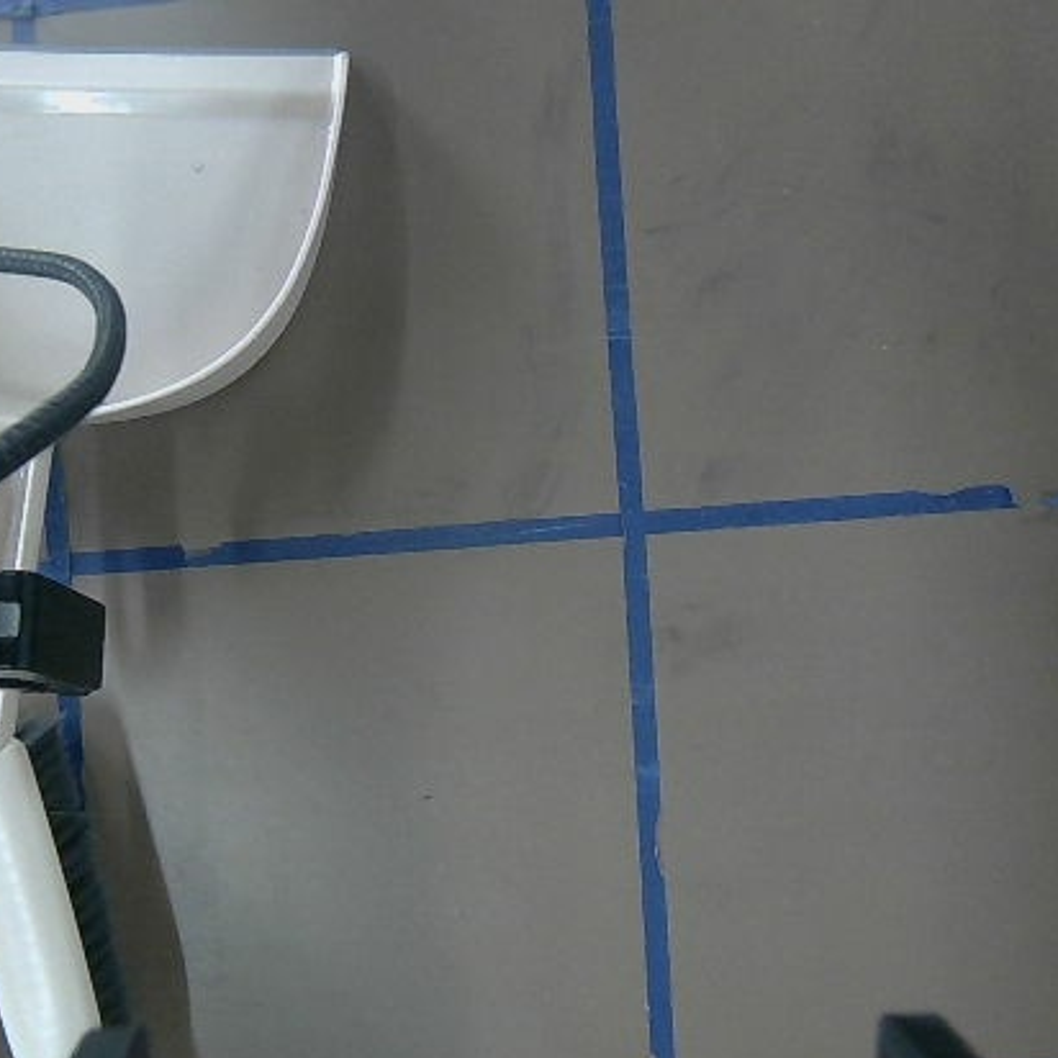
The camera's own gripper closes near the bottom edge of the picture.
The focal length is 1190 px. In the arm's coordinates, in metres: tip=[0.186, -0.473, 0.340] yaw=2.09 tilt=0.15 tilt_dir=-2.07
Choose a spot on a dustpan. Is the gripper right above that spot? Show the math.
Dustpan: at (175, 173)
Spot straight below the gripper: (513, 778)
Gap right in the image ≈ -0.137 m
Gap up in the image ≈ 0.256 m
Image right, in the arm's axes = (cos(yaw), sin(yaw)) = (cos(2.09), sin(2.09)) = (-0.496, 0.868)
Image up, in the arm's axes = (-sin(yaw), cos(yaw)) = (-0.868, -0.496)
Move = gap right · image right + gap up · image up = -0.137 · (-0.496, 0.868) + 0.256 · (-0.868, -0.496) = (-0.154, -0.246) m
Goal = tip + move = (0.186, -0.473) + (-0.154, -0.246) = (0.032, -0.719) m
Distance to move = √((-0.154)² + (-0.246)²) = 0.290 m
Lined up (within 0.02 m)? 0.290 ≥ 0.02, so no
